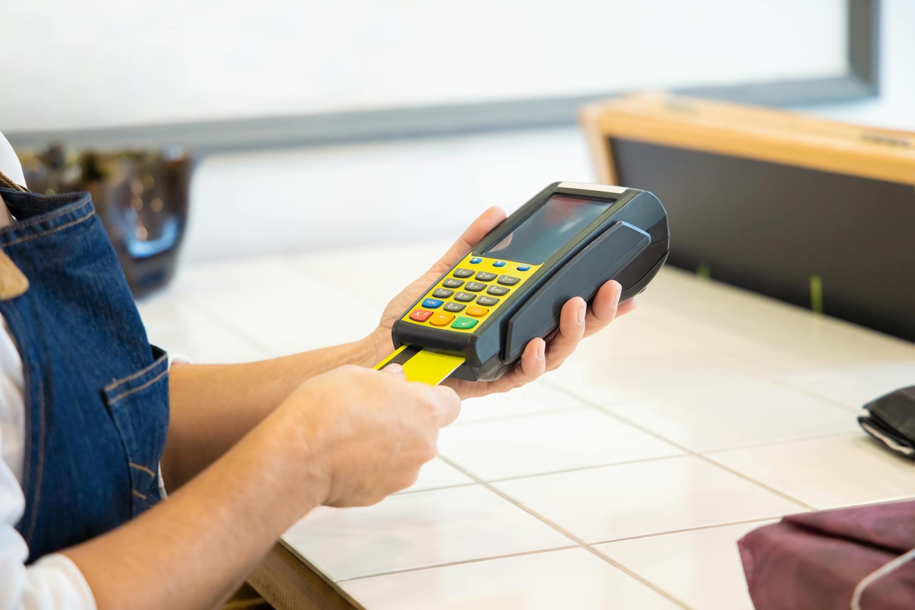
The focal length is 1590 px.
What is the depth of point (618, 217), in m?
0.924
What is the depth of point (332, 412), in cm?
79.6
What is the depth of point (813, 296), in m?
1.345
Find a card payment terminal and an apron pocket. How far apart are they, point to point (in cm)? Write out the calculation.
Card payment terminal: at (529, 278), depth ≈ 90.0 cm
Apron pocket: at (141, 426), depth ≈ 82.2 cm
Difference across the image ≈ 21.9 cm
Depth difference = 90.0 - 82.2 = 7.8 cm
Total distance = sqrt(difference across the image^2 + depth difference^2) = sqrt(21.9^2 + 7.8^2) = 23.2 cm
